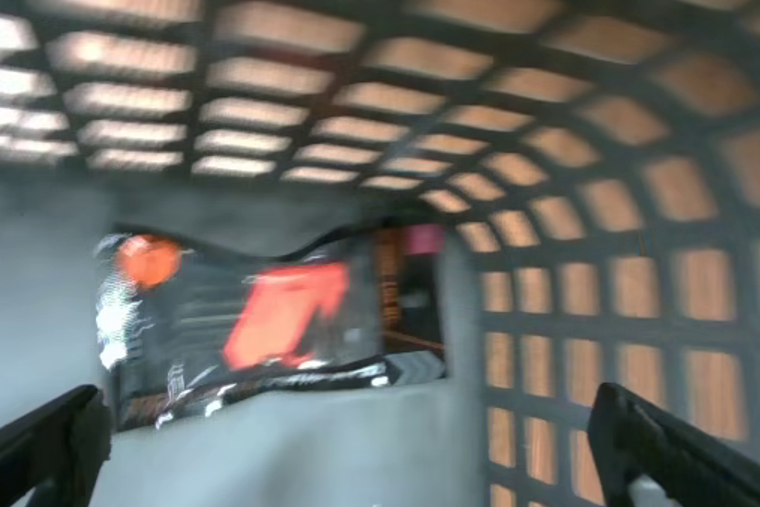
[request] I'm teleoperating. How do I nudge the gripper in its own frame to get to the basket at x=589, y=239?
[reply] Right 0.106 metres, down 0.022 metres and forward 0.122 metres.
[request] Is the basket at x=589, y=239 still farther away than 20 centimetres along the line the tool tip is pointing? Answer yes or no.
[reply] No.
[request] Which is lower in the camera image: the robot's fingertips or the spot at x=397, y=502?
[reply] The spot at x=397, y=502.
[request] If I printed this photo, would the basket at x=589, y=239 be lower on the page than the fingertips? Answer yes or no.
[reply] No.
